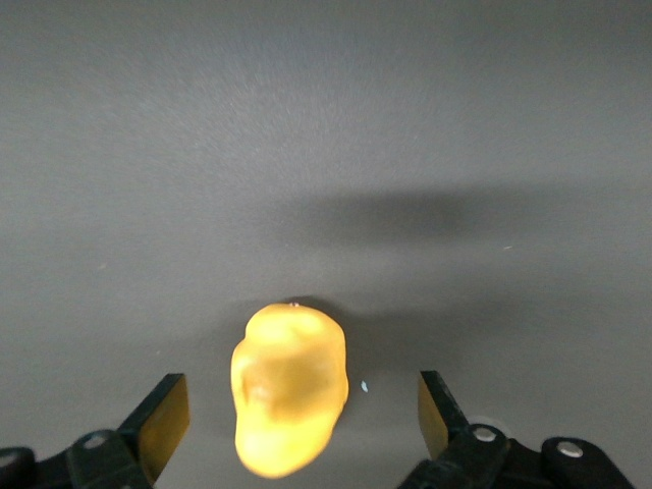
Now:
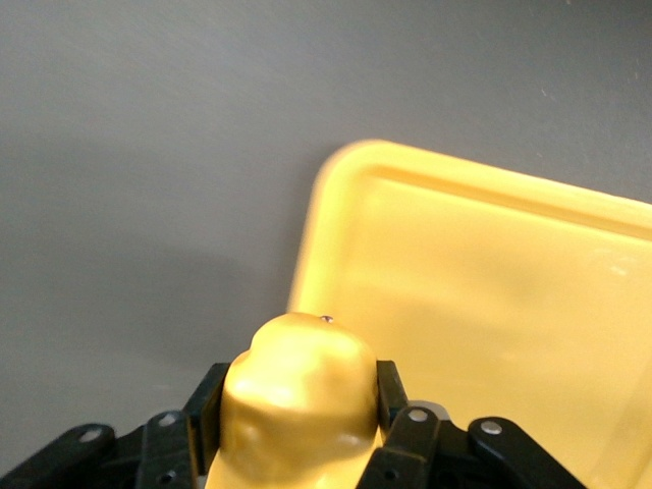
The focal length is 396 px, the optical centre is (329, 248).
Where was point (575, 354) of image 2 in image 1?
out of view
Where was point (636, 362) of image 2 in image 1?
out of view
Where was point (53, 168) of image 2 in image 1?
[486, 384]
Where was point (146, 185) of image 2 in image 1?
[597, 373]
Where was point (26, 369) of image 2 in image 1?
out of view
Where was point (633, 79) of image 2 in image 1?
out of view
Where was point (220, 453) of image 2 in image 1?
moved
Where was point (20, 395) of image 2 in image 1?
out of view
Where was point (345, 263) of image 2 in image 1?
out of view
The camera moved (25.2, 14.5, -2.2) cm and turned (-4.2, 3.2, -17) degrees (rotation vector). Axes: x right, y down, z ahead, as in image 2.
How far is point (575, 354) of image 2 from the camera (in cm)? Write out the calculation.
Same point in image 1: out of view, so can't triangulate
Estimated depth ≈ 28.6 cm
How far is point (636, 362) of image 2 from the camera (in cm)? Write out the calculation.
Same point in image 1: out of view, so can't triangulate
Estimated depth ≈ 28.6 cm
